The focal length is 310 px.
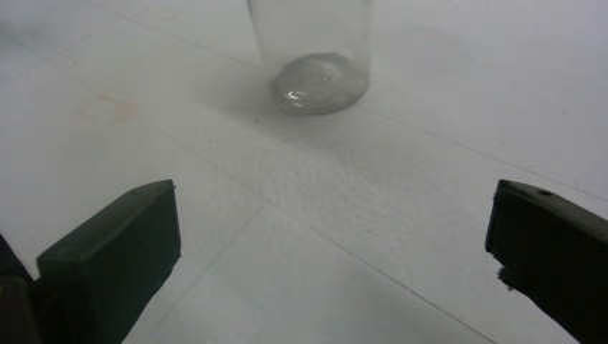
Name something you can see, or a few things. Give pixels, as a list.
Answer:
- glass jar [316, 53]

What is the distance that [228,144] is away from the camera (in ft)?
0.693

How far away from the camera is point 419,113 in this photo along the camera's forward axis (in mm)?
206

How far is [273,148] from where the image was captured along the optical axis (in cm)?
20.4

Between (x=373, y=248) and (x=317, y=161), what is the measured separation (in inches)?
2.52

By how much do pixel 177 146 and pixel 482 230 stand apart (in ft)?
0.631

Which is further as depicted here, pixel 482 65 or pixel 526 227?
pixel 482 65

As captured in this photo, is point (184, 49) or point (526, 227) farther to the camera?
point (184, 49)

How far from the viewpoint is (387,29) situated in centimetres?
27.1

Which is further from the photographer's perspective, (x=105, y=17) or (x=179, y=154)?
(x=105, y=17)

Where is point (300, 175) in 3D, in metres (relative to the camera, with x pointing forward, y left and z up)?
(0.188, 0.002, -0.002)

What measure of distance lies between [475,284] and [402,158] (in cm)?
7.7

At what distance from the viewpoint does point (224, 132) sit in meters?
0.218

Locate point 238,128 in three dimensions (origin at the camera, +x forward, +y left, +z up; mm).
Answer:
(219, 45, 30)

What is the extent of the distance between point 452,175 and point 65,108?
30.0 centimetres

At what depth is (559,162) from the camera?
171 millimetres

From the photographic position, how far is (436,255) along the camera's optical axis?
0.492 ft

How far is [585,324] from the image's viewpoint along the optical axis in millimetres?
63
